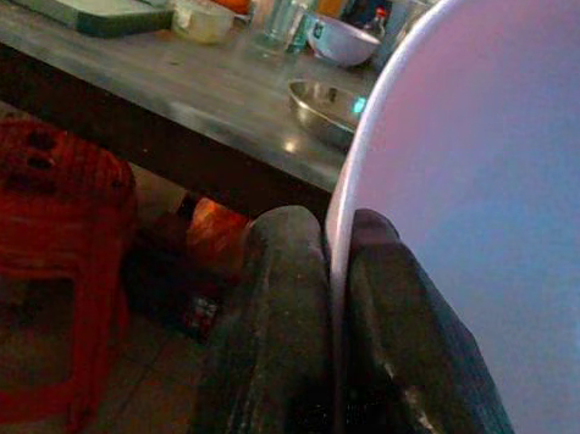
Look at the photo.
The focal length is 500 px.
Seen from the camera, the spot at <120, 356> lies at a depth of 41.1 inches.
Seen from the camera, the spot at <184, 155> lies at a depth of 18.2 inches.
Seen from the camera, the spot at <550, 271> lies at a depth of 5.3 inches.
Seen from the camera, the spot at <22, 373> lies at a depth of 36.1 inches.
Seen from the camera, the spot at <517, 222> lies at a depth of 5.1 inches.
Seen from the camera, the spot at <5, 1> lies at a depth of 19.3 inches.
